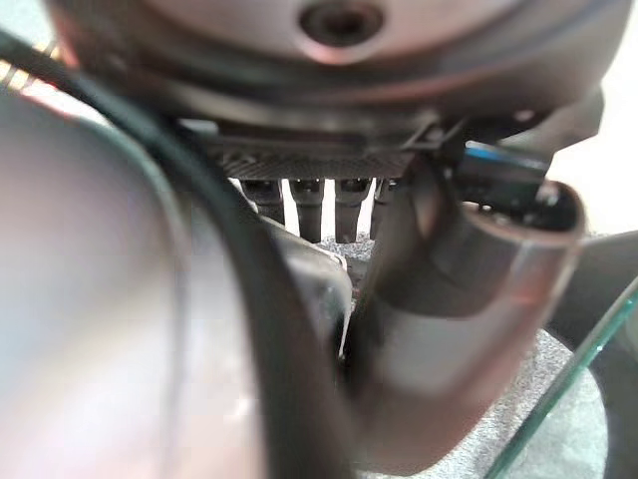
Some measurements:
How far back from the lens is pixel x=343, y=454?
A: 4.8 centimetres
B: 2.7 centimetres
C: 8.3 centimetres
C: 8.3 centimetres
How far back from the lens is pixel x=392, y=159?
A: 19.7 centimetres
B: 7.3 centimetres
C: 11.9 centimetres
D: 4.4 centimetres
B: 7.3 centimetres
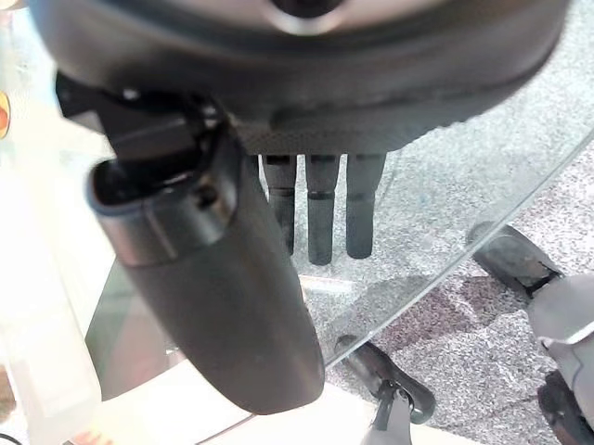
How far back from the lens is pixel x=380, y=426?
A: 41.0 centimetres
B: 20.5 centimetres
A: 41.0 centimetres
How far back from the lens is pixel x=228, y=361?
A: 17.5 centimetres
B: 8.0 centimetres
B: 8.0 centimetres
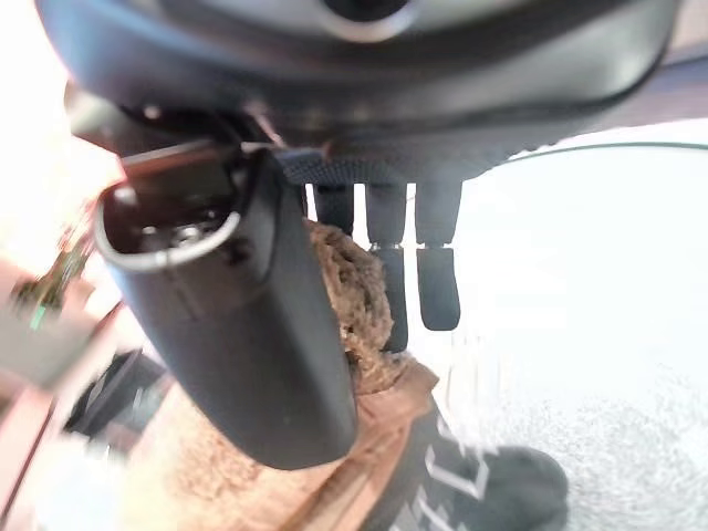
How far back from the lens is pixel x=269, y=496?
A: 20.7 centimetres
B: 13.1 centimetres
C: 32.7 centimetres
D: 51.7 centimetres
B: 13.1 centimetres
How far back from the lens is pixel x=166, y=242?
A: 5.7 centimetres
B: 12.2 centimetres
A: 5.7 centimetres
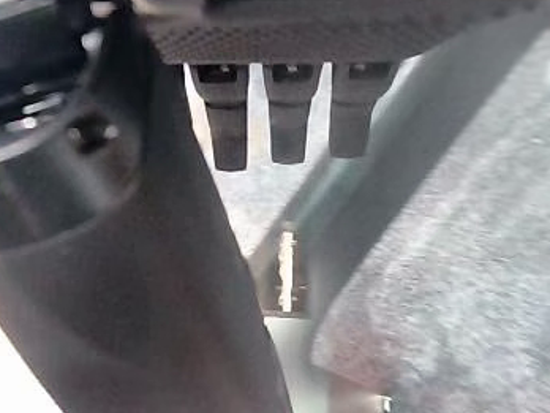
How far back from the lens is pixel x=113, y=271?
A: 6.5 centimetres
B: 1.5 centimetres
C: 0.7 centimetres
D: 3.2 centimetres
A: 6.5 centimetres
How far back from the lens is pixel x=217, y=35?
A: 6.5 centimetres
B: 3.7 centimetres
A: 6.5 centimetres
